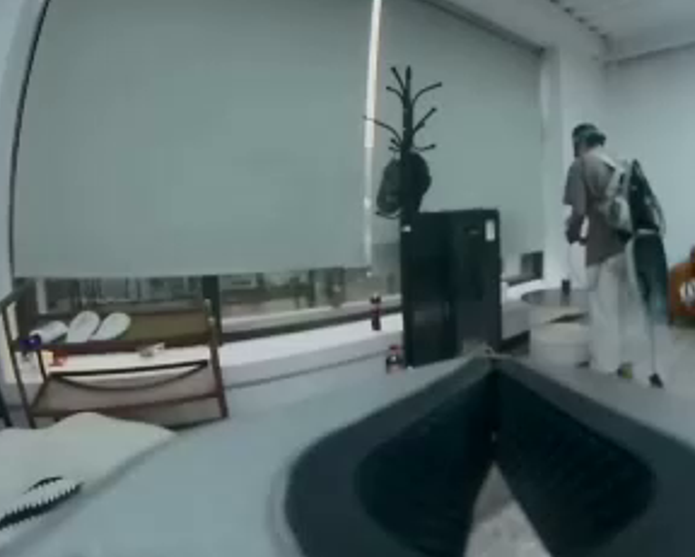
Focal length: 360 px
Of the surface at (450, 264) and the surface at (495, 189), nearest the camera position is the surface at (450, 264).
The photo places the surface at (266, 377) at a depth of 5.7 feet.
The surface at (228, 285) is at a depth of 6.3 feet.
